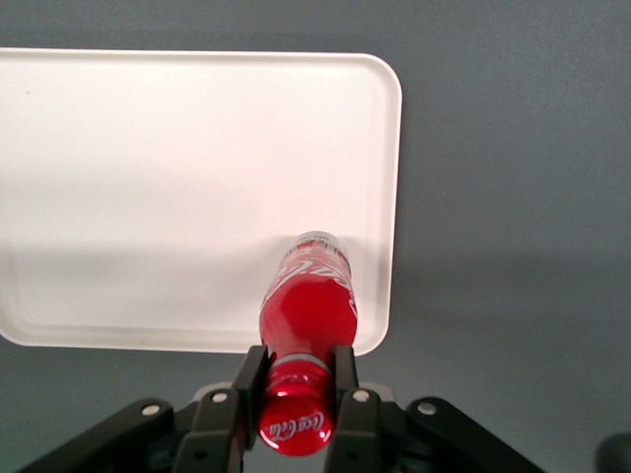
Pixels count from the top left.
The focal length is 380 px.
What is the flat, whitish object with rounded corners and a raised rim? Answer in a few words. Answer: A tray
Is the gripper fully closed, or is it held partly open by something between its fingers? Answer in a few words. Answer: Held partly open
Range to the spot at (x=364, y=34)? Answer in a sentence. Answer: It's about 313 millimetres away.
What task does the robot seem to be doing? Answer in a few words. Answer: Moving a bottle to or from a tray
